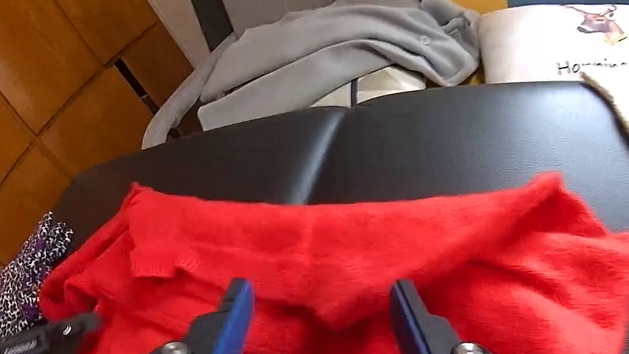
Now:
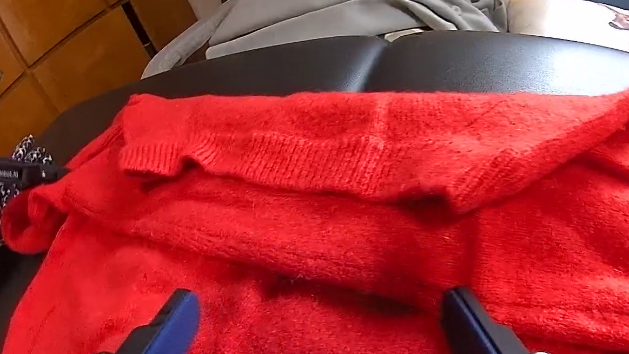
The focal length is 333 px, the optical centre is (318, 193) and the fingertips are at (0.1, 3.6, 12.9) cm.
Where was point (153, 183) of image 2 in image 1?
[158, 279]
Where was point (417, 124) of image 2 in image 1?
[333, 241]
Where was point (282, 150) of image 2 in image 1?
[242, 263]
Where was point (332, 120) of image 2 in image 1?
[273, 238]
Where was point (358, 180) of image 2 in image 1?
[290, 292]
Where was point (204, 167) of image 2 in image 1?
[192, 274]
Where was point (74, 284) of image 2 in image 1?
out of view
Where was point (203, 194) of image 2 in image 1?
[196, 294]
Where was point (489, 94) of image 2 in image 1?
[393, 203]
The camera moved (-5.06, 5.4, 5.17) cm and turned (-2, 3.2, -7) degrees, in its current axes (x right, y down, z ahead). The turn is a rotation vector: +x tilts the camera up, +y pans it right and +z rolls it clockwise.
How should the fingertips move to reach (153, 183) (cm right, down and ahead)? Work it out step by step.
Match in image 1: (158, 279)
Lens distortion: too large to triangulate
Depth ≈ 20.1 cm
Right of the camera ≈ -10.9 cm
Down from the camera ≈ -0.7 cm
From the fingertips = (right, down, depth) − fingertips = (-10.9, -0.7, 20.1) − (0.1, 3.6, 12.9) = (-11.0, -4.3, 7.2) cm
Between the fingers? no
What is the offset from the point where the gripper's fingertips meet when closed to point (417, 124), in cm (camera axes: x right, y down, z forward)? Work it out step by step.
Match in image 1: (333, 241)
Lens distortion: small
Without the rotation = (333, 241) rotated by (2, -3.2, 7) degrees = (309, 230)
Disparity in x = 309 − 417 = -108 px
Pixels from centre = 309 − 318 = -9 px
Depth = (focal length × move right − pixels from centre × move ahead) / disparity = (333 × (-5.06) − (-9) × 5.17) / (-108) = (-1684.98 − (-46.53)) / (-108) = -1638.45 / (-108) = 15.2 cm
Right of the camera ≈ 4.7 cm
Down from the camera ≈ -3.3 cm
From the fingertips = (right, down, depth) − fingertips = (4.7, -3.3, 15.2) − (0.1, 3.6, 12.9) = (4.6, -6.9, 2.3) cm
Between the fingers? no
